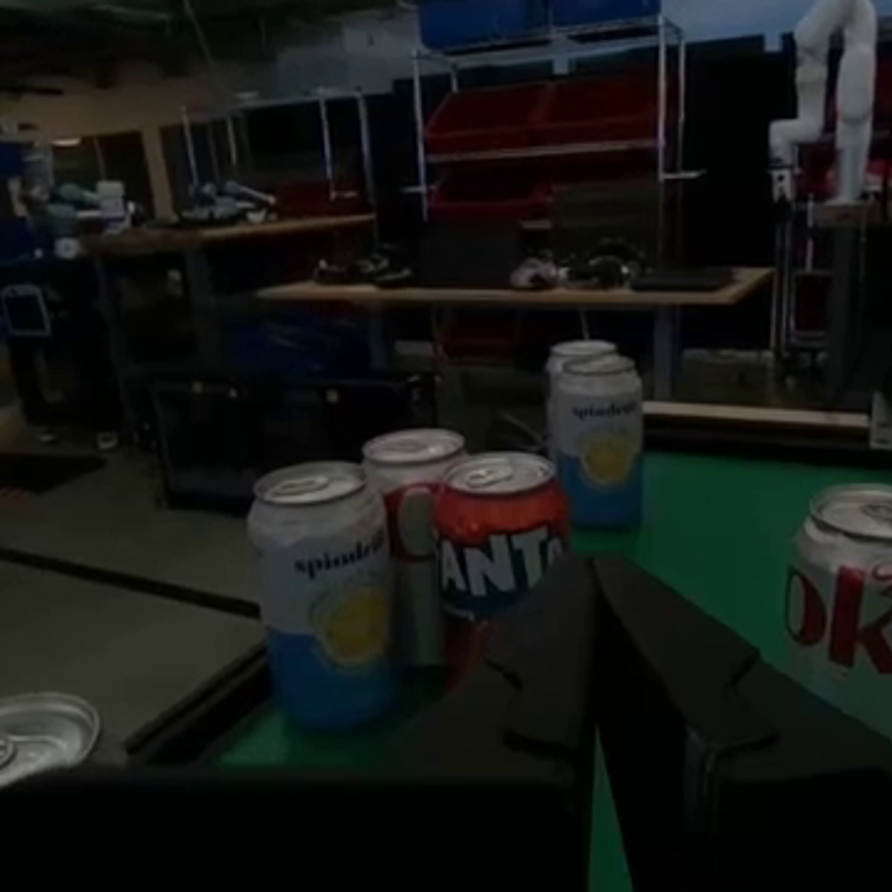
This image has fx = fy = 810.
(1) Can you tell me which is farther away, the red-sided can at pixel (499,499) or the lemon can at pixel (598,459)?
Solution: the lemon can
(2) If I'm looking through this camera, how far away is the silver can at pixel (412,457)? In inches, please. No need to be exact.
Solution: ~16 in
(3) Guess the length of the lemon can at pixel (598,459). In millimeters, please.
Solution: ~126 mm
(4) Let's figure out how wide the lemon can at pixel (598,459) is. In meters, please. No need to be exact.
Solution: ~0.06 m
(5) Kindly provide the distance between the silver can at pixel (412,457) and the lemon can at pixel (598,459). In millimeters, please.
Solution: ~208 mm
